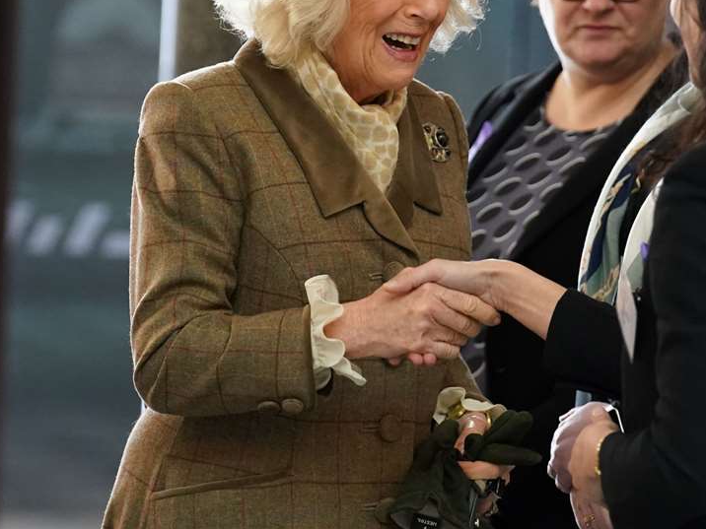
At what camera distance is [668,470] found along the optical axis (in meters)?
3.92

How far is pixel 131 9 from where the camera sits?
12.2 meters

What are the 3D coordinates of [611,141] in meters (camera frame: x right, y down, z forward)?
(0.43, -0.20, 6.09)

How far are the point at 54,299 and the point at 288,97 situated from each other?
716 centimetres

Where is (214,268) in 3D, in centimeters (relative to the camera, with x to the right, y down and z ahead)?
(-18, 1, 472)

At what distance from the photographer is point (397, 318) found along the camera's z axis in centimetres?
462

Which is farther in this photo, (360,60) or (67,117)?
(67,117)

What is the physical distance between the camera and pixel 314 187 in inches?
190

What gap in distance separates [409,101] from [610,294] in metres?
0.74

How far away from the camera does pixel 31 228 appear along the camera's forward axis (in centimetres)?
1197

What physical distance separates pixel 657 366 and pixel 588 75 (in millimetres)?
2420

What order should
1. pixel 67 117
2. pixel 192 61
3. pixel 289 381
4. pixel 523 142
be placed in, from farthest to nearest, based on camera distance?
1. pixel 67 117
2. pixel 192 61
3. pixel 523 142
4. pixel 289 381

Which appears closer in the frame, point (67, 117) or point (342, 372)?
point (342, 372)

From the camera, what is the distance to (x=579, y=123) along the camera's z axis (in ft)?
20.8

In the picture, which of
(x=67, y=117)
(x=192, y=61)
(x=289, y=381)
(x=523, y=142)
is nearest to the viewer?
(x=289, y=381)

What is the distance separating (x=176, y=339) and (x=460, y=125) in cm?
101

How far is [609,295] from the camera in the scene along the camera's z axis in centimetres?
476

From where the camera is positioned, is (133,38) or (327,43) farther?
(133,38)

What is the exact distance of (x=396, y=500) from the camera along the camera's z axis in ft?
15.7

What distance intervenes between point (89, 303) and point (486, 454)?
739 centimetres

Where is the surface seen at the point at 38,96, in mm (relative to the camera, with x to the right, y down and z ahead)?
(-1012, -543, 11927)

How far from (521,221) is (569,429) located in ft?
5.57

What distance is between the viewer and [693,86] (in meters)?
4.61
